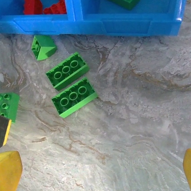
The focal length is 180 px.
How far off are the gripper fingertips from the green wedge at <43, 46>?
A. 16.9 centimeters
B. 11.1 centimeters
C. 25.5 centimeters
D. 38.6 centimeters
C.
